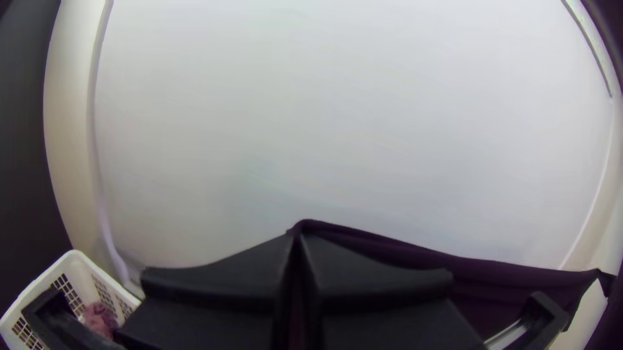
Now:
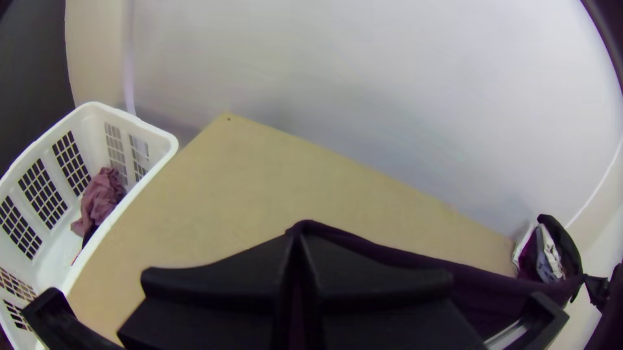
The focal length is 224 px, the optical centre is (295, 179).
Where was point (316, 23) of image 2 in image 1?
[260, 231]
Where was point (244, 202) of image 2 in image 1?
out of view
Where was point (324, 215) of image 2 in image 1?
out of view
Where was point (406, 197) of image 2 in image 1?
out of view
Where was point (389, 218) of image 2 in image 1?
out of view
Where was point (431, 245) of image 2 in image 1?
out of view
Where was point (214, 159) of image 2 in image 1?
hidden
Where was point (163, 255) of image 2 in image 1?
out of view
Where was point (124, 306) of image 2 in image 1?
out of view
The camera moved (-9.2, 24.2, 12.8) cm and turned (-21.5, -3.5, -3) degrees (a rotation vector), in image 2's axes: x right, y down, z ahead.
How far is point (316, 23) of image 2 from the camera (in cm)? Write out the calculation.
In image 1: (260, 231)
Lens distortion: too large to triangulate
Depth ≈ 37.1 cm
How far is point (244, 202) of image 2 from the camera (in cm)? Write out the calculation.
In image 1: out of view, so can't triangulate
Depth ≈ 33.5 cm
